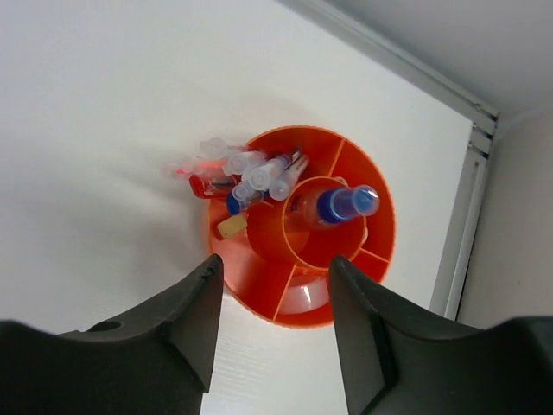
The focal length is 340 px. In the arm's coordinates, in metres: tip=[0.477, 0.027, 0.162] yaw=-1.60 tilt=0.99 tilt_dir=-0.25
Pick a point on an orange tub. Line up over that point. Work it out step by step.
Orange tub: pixel (251, 280)
Going straight down, the gripper lands at: (215, 256)
Offset right in the picture ~ 0.028 m
Offset up in the picture ~ -0.020 m
Picture right, in the arm's axes = (cos(yaw), sin(yaw)) = (cos(-1.60), sin(-1.60)) = (-0.029, -1.000)
Picture up, in the arm's axes = (-sin(yaw), cos(yaw)) = (1.000, -0.029)
Move = offset right * picture right + offset up * picture up = 0.028 * (-0.029, -1.000) + (-0.020) * (1.000, -0.029) = (-0.021, -0.027) m
New position = tip + move = (0.477, 0.027) + (-0.021, -0.027) = (0.456, 0.000) m
Length of the move = sqrt((-0.021)**2 + (-0.027)**2) = 0.034 m
Lined up before moving (within 0.02 m)? 0.034 >= 0.02, so no
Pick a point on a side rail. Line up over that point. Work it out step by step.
Side rail: pixel (471, 173)
Going straight down, the gripper lands at: (215, 256)
Offset right in the picture ~ 0.340 m
Offset up in the picture ~ 0.106 m
Picture right, in the arm's axes = (cos(yaw), sin(yaw)) = (cos(-1.60), sin(-1.60)) = (-0.029, -1.000)
Picture up, in the arm's axes = (-sin(yaw), cos(yaw)) = (1.000, -0.029)
Move = offset right * picture right + offset up * picture up = 0.340 * (-0.029, -1.000) + 0.106 * (1.000, -0.029) = (0.096, -0.343) m
New position = tip + move = (0.477, 0.027) + (0.096, -0.343) = (0.573, -0.316) m
Length of the move = sqrt(0.096**2 + (-0.343)**2) = 0.356 m
Lined up before moving (within 0.02 m)? 0.356 >= 0.02, so no
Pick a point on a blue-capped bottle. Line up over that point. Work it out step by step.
Blue-capped bottle: pixel (336, 207)
Going straight down, the gripper lands at: (215, 256)
Offset right in the picture ~ 0.051 m
Offset up in the picture ~ 0.032 m
Picture right, in the arm's axes = (cos(yaw), sin(yaw)) = (cos(-1.60), sin(-1.60)) = (-0.029, -1.000)
Picture up, in the arm's axes = (-sin(yaw), cos(yaw)) = (1.000, -0.029)
Move = offset right * picture right + offset up * picture up = 0.051 * (-0.029, -1.000) + 0.032 * (1.000, -0.029) = (0.031, -0.052) m
New position = tip + move = (0.477, 0.027) + (0.031, -0.052) = (0.508, -0.025) m
Length of the move = sqrt(0.031**2 + (-0.052)**2) = 0.061 m
Lined up before moving (within 0.02 m)? 0.061 >= 0.02, so no
